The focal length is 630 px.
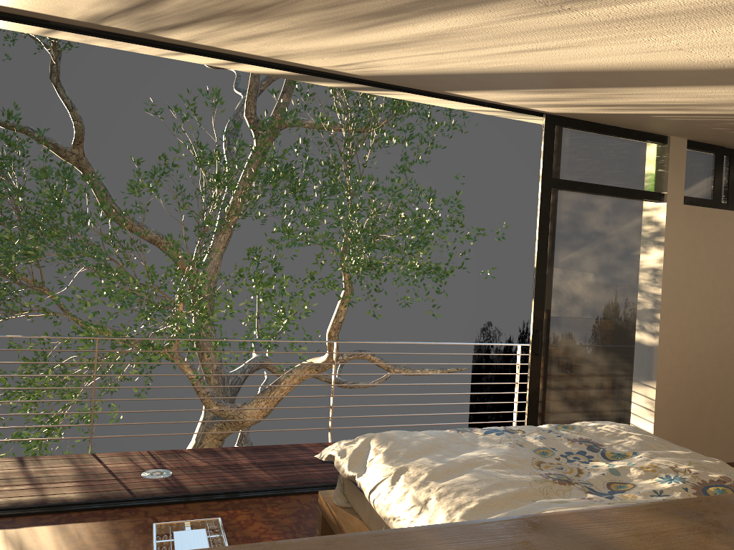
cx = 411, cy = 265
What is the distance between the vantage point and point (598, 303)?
452 centimetres

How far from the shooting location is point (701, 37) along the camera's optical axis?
2011 millimetres

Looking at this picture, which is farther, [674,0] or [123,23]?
[123,23]

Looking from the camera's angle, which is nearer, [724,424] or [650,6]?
[650,6]

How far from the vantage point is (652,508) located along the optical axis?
107cm

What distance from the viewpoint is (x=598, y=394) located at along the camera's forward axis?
4533mm

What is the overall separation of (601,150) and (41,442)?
6896 millimetres

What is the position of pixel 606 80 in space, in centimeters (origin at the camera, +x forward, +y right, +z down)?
(291, 89, -85)

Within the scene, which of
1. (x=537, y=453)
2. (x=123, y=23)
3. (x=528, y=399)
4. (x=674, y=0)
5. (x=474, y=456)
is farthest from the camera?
(x=528, y=399)

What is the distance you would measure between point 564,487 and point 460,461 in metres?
0.42

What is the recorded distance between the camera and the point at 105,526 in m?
3.11

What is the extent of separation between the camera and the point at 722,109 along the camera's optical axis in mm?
3299

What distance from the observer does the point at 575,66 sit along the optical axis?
2.68 meters

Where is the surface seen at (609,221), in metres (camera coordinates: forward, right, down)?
(4.55, 1.42, -0.32)

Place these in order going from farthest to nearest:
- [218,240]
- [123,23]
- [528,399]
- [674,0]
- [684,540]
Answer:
[218,240], [528,399], [123,23], [674,0], [684,540]

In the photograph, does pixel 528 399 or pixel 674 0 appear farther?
pixel 528 399

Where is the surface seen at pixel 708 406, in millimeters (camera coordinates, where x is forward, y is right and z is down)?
(4896, 2296, 1090)

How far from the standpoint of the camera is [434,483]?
232 cm

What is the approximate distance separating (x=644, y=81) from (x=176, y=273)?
216 inches

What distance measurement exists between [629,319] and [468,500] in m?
2.91

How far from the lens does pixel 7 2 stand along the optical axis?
9.37 ft

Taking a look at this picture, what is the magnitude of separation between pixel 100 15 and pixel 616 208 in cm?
343

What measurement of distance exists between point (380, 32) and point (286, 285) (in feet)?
17.6
